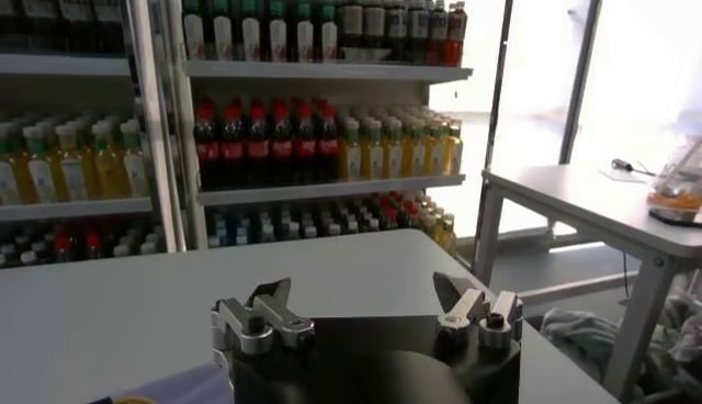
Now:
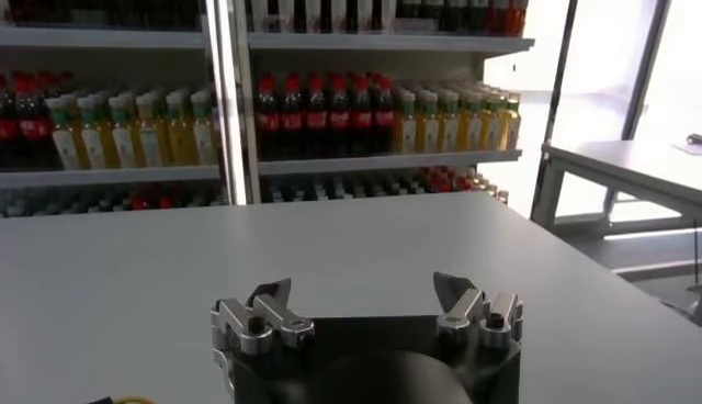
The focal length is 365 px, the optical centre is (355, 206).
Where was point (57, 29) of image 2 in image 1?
out of view
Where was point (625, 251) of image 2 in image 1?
[569, 263]
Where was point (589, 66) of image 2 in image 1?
[528, 90]
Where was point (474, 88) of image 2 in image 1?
[418, 114]
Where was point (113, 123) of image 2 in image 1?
[30, 154]
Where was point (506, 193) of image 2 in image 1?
[452, 216]
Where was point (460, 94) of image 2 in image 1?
[403, 122]
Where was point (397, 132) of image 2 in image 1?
[342, 159]
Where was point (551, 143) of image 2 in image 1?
[490, 169]
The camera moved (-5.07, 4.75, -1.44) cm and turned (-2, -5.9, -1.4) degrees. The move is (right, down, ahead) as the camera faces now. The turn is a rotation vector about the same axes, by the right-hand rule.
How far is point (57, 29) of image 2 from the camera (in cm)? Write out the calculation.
In image 1: out of view, so can't triangulate
Depth by eye ≈ 90.6 cm
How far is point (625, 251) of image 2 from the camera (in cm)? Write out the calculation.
In image 1: (569, 263)
Lens distortion: small
Corrected for the turn = (569, 263) rotated by (2, 5.9, 1.4) degrees = (620, 260)
Disparity in y = 260 − 251 = 9 px, too small to triangulate
Depth by eye ≈ 208.6 cm
